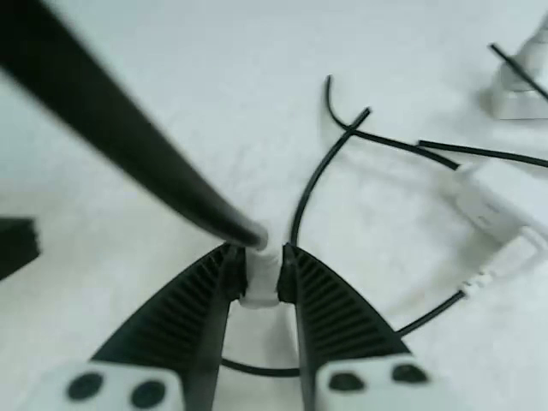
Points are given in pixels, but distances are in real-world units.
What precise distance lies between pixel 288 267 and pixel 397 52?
0.747 feet

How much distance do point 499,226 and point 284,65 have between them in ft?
0.647

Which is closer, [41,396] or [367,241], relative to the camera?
[41,396]

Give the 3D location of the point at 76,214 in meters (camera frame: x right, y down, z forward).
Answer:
(-0.137, 0.006, 0.260)

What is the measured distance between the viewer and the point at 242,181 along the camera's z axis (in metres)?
0.250

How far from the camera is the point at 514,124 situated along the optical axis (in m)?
0.231

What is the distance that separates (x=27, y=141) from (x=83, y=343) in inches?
7.29

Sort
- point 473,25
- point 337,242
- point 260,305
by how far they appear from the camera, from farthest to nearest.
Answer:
1. point 473,25
2. point 337,242
3. point 260,305

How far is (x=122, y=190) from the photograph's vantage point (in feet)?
0.868

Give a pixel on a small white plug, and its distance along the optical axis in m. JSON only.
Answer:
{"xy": [259, 288], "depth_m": 0.128}

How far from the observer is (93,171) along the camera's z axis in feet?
0.913

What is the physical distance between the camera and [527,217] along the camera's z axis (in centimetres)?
17.2

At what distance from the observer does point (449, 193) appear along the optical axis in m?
0.216

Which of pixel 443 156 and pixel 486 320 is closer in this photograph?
pixel 486 320

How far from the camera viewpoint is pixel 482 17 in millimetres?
290

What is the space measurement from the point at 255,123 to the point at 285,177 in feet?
0.184

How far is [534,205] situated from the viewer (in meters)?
0.173

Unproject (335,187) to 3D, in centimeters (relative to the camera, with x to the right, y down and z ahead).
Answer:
(3.3, -1.1, 23.3)
